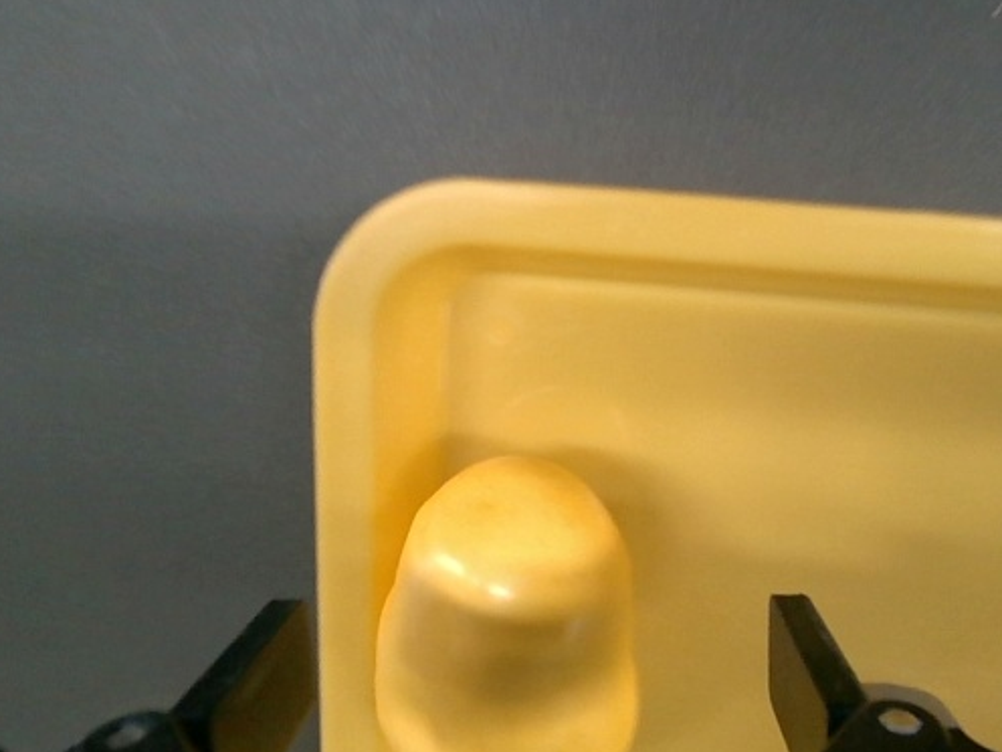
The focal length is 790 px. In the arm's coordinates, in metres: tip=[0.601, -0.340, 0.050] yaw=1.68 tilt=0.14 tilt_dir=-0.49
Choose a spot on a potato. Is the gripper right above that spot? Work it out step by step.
Potato: at (512, 635)
Where the gripper would land: (545, 637)
Offset right in the picture ≈ -0.008 m
Offset up in the picture ≈ 0.001 m
Picture right, in the arm's axes = (cos(yaw), sin(yaw)) = (cos(1.68), sin(1.68)) = (-0.109, 0.994)
Picture up, in the arm's axes = (-sin(yaw), cos(yaw)) = (-0.994, -0.109)
Move = offset right × picture right + offset up × picture up = -0.008 × (-0.109, 0.994) + 0.001 × (-0.994, -0.109) = (0.000, -0.008) m
Target = tip + move = (0.601, -0.340) + (0.000, -0.008) = (0.601, -0.348) m
Distance to move = √(0.000² + (-0.008)²) = 0.008 m
Lined up (within 0.02 m)? 0.008 < 0.02, so yes
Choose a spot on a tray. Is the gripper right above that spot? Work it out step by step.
Tray: at (849, 407)
Where the gripper would land: (545, 637)
Offset right in the picture ≈ 0.073 m
Offset up in the picture ≈ 0.038 m
Picture right, in the arm's axes = (cos(yaw), sin(yaw)) = (cos(1.68), sin(1.68)) = (-0.109, 0.994)
Picture up, in the arm's axes = (-sin(yaw), cos(yaw)) = (-0.994, -0.109)
Move = offset right × picture right + offset up × picture up = 0.073 × (-0.109, 0.994) + 0.038 × (-0.994, -0.109) = (-0.046, 0.068) m
Target = tip + move = (0.601, -0.340) + (-0.046, 0.068) = (0.555, -0.272) m
Distance to move = √((-0.046)² + 0.068²) = 0.082 m
Lined up (within 0.02 m)? 0.082 ≥ 0.02, so no
